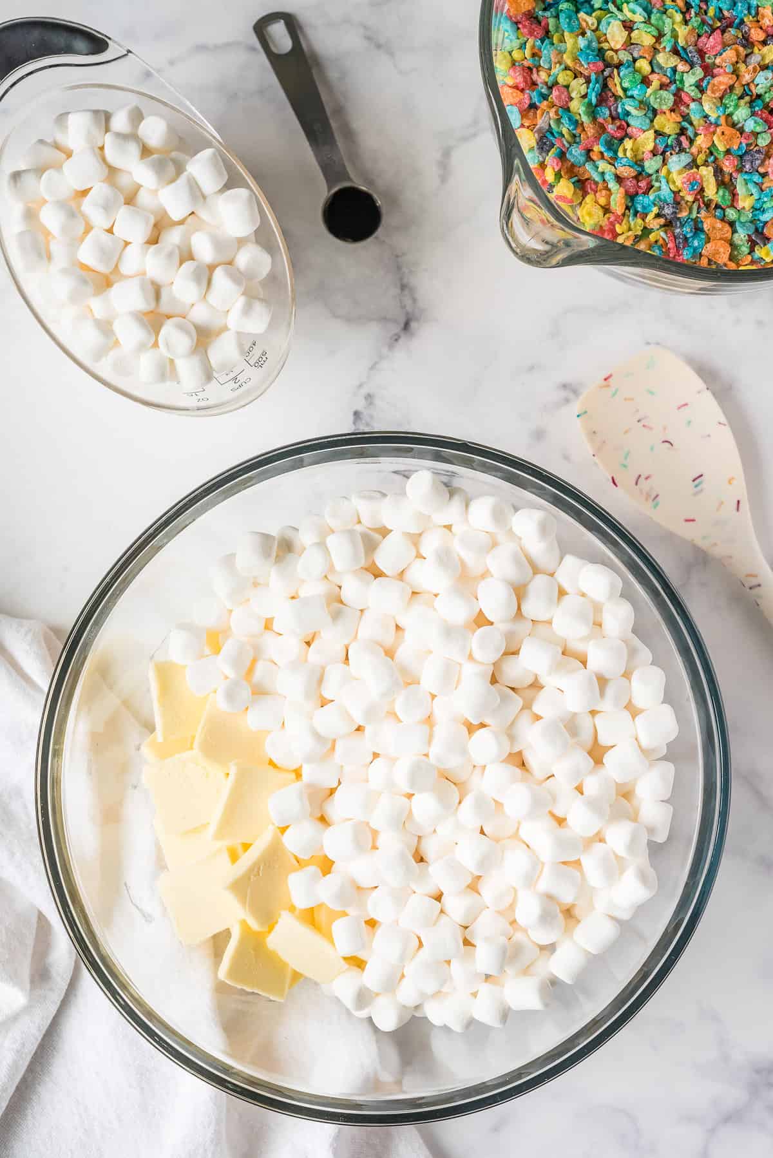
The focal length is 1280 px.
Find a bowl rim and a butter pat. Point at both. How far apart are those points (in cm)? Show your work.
Bowl rim: at (591, 1027), depth ≈ 48.8 cm
Butter pat: at (262, 880), depth ≈ 47.2 cm
Offset across the image ≈ 13.8 cm
Depth offset = 48.8 - 47.2 = 1.6 cm
Straight-line distance = √(offset across the image² + depth offset²) = √(13.8² + 1.6²) = 13.9 cm
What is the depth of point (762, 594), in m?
0.537
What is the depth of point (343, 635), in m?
0.484
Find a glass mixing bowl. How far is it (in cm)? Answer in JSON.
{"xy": [130, 860], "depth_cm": 51.1}
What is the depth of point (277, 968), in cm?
48.4
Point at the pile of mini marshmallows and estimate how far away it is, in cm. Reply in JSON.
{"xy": [448, 744], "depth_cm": 46.6}
